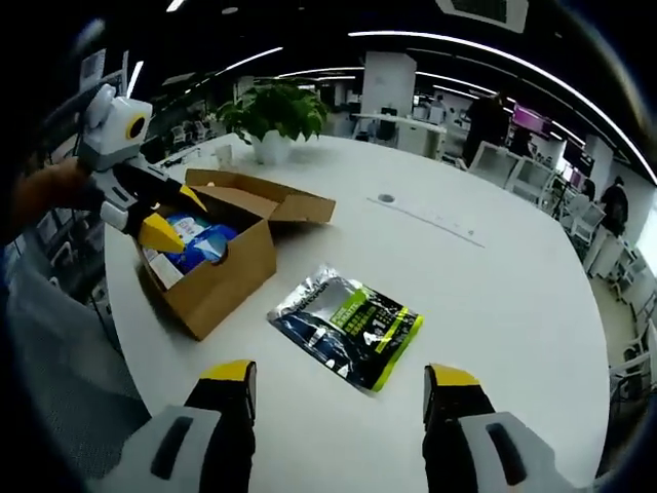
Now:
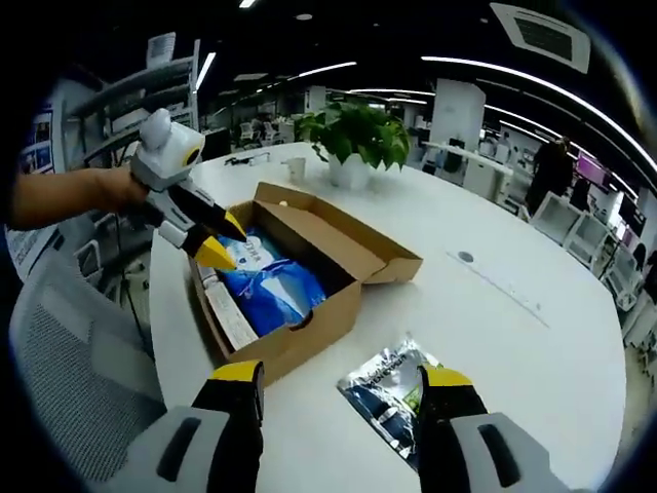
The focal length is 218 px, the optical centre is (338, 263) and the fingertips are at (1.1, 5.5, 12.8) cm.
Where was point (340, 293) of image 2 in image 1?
[250, 230]
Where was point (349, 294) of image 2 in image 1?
[260, 233]
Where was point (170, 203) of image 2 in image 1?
[113, 182]
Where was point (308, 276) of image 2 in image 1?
[230, 231]
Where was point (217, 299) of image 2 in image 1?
[158, 265]
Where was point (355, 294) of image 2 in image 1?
[266, 232]
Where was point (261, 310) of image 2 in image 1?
[192, 262]
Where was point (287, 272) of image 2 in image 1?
[214, 232]
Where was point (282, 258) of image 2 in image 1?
[211, 225]
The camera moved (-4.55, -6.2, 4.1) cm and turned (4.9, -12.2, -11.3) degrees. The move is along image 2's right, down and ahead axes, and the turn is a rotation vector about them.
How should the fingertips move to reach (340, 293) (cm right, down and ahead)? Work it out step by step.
In image 1: (250, 230)
Lens distortion: too large to triangulate
Depth by eye ≈ 21.0 cm
Right of the camera = (x − centre x) × depth / focal length = (340 − 338) × 21.0 / 218 = 0.2 cm
Down from the camera = (y − centre y) × depth / focal length = (293 − 263) × 21.0 / 218 = 2.9 cm
Offset = (right, down, depth) − fingertips = (0.2, 2.9, 21.0) − (1.1, 5.5, 12.8) = (-0.9, -2.6, 8.2) cm
Between the fingers? no
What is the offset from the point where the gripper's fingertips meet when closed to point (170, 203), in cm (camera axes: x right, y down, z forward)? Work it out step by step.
In image 1: (113, 182)
Lens distortion: too large to triangulate
Depth by eye ≈ 17.6 cm
Right of the camera ≈ -18.0 cm
Down from the camera ≈ -6.4 cm
Offset = (right, down, depth) − fingertips = (-18.0, -6.4, 17.6) − (1.1, 5.5, 12.8) = (-19.1, -11.9, 4.8) cm
Between the fingers? no
